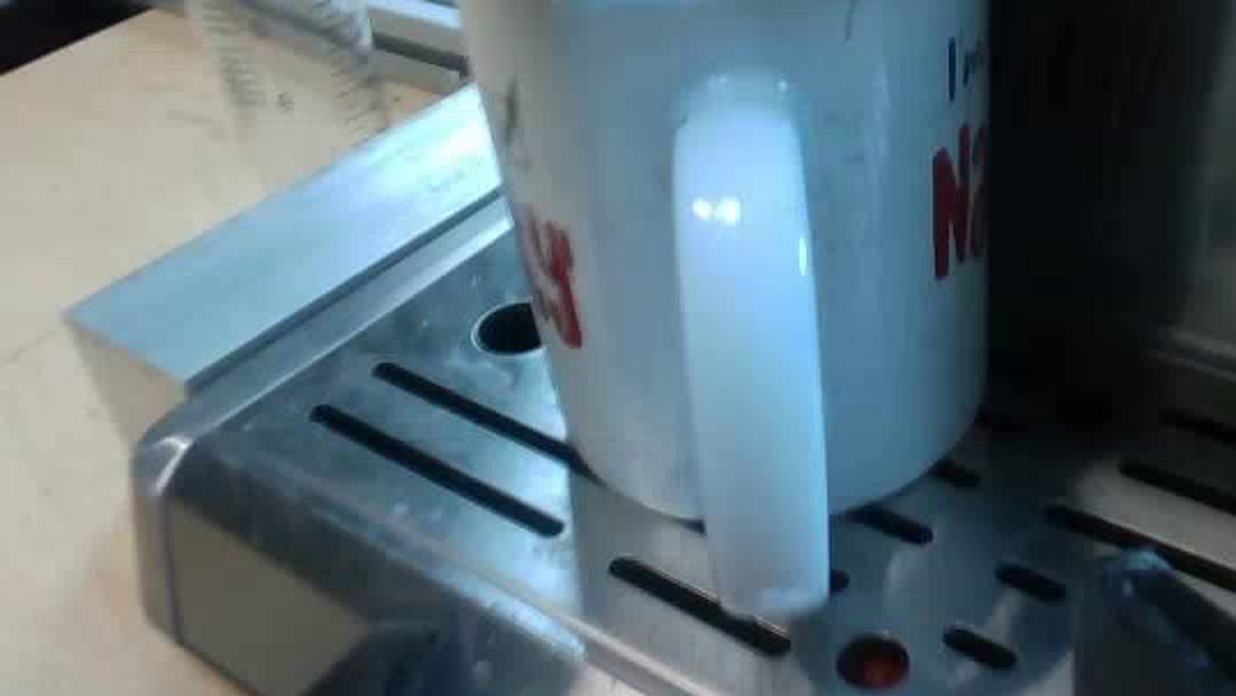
Query: real length of the white handle?
1: 29.2 cm
2: 14.4 cm
3: 7.1 cm
Result: 3: 7.1 cm
Query: Before I do anything, I need to know how wide the white handle is.
1: 3.0 cm
2: 1.6 cm
Result: 2: 1.6 cm
Query: For the mug and the drip tray, which is farther from the camera?
1: the drip tray
2: the mug
Result: 1: the drip tray
